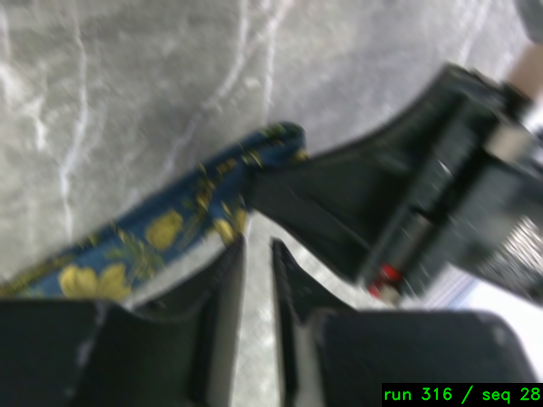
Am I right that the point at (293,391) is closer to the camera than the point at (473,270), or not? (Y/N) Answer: Y.
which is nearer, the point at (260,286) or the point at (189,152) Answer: The point at (189,152).
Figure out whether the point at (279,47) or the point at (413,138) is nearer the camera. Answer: The point at (413,138).
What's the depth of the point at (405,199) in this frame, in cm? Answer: 13.2 centimetres.
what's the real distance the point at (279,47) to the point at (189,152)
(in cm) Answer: 8.0 centimetres.
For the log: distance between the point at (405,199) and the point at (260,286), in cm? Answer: 15.2 centimetres.
